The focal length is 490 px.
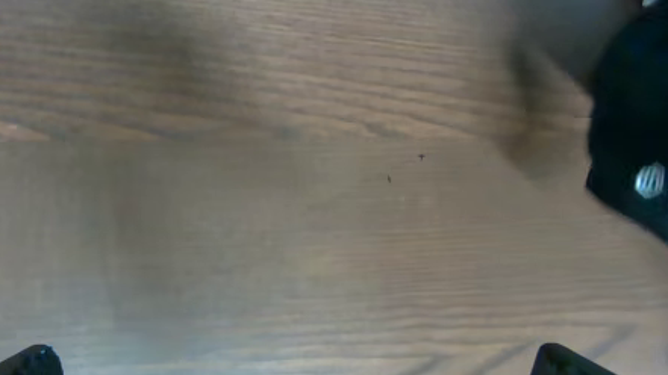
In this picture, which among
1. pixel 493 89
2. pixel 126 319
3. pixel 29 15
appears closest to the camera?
pixel 126 319

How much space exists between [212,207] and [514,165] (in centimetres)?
27.3

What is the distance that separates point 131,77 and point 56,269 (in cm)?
14.7

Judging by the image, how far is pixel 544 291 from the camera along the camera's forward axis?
0.44 metres

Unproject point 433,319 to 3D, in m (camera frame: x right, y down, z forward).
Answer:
(0.077, 0.104, 0.394)

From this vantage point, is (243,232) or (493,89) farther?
(493,89)

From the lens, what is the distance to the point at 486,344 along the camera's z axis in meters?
0.41

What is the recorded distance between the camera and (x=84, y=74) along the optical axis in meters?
0.34

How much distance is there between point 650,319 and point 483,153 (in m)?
0.22

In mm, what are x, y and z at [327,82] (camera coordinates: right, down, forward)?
(-6, -87, 411)

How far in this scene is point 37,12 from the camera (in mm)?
340

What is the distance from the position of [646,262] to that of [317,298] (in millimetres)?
328

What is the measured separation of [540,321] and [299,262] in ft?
0.71

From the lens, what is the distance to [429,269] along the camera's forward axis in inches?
15.86

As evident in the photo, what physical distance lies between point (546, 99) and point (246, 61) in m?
0.29

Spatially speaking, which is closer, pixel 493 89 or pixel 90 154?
pixel 90 154

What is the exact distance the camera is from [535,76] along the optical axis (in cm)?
49.3

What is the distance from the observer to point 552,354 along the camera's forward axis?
9.3 cm

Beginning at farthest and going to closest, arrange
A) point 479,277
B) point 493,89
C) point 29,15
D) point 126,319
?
point 493,89 > point 479,277 > point 29,15 > point 126,319

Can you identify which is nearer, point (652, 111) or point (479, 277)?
point (652, 111)

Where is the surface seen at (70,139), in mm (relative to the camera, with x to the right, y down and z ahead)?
(-184, -33, 327)

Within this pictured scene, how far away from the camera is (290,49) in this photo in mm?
406

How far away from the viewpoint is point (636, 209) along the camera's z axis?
1.090ft
